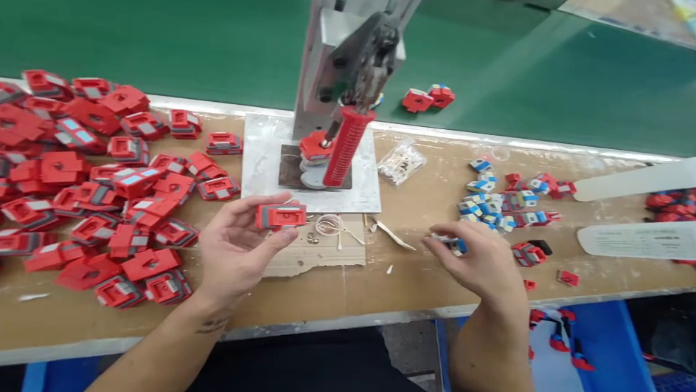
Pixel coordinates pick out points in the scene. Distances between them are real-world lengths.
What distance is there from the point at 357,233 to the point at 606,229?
0.452 m

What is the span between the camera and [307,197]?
1.056ft

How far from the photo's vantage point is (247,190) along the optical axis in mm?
300

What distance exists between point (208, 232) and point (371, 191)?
0.232m

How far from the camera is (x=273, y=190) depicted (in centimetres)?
31.4

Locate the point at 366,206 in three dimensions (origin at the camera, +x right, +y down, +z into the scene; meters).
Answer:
(0.026, 0.022, 0.343)

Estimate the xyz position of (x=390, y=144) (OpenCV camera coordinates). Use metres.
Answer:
(0.071, -0.116, 0.416)

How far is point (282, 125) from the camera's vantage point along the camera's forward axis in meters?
0.351

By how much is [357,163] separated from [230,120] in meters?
0.207

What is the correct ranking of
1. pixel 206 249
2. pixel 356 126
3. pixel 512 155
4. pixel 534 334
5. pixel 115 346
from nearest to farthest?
pixel 356 126, pixel 206 249, pixel 115 346, pixel 512 155, pixel 534 334

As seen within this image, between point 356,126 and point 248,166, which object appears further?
point 248,166

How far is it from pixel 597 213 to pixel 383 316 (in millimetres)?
556

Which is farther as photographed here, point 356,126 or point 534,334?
point 534,334

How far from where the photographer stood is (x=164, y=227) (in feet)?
0.814

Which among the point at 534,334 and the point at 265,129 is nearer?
the point at 265,129

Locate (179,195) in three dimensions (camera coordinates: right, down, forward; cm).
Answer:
(-20.4, -0.1, 26.3)

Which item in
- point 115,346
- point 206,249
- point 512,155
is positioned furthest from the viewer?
point 512,155

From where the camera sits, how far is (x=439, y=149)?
17.55 inches

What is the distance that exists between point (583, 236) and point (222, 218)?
0.639 metres

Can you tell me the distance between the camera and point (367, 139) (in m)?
0.388

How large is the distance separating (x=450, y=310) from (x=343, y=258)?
210 mm

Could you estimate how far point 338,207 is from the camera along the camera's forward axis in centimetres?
33.0

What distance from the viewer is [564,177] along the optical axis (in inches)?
20.96
